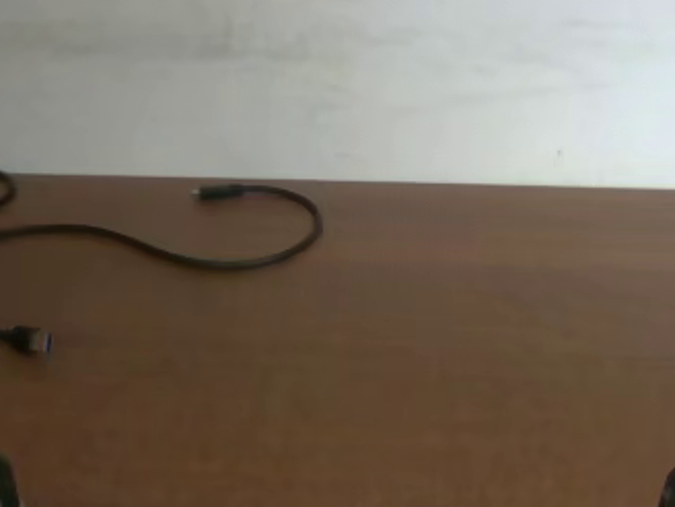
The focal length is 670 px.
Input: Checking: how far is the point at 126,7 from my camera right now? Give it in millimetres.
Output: Around 588 millimetres.
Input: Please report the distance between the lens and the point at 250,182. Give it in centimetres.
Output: It's about 64.1 centimetres away.
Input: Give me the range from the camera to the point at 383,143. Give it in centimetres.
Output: About 62.2 centimetres from the camera.
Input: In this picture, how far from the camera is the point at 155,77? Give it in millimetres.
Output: The point at 155,77 sits about 615 millimetres away.
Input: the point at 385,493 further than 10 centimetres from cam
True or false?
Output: true
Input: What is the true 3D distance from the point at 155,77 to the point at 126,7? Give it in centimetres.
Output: Approximately 6.3 centimetres.
